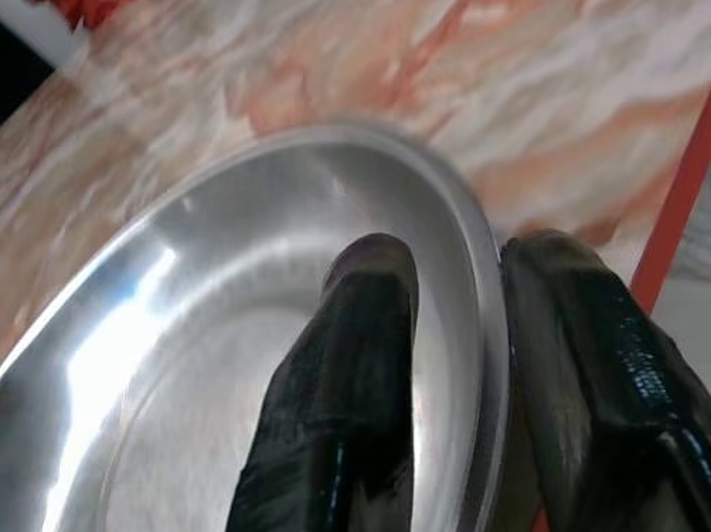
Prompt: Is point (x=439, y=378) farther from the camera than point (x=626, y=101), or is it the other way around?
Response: point (x=626, y=101)

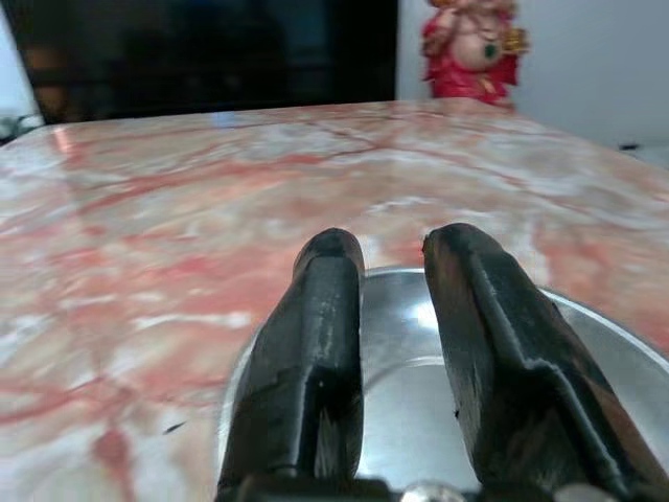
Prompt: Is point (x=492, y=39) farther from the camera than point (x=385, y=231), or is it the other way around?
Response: point (x=492, y=39)

